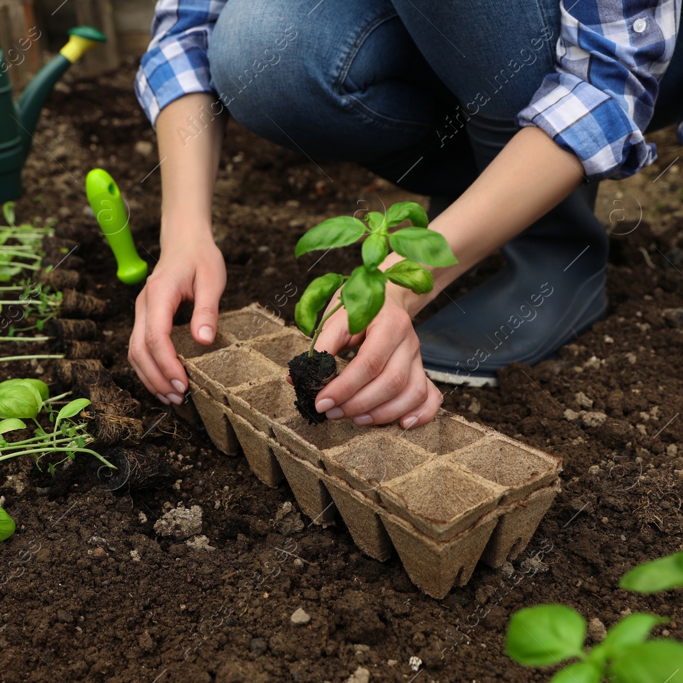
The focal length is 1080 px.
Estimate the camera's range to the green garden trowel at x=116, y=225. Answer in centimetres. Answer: 97.7cm.
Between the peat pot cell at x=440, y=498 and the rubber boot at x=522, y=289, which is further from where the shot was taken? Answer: The rubber boot.
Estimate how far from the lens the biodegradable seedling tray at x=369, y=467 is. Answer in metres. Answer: 0.747m.
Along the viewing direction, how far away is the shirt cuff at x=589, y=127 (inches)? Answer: 29.8in.
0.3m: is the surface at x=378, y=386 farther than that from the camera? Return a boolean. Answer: True
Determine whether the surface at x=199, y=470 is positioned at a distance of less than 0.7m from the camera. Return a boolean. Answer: False
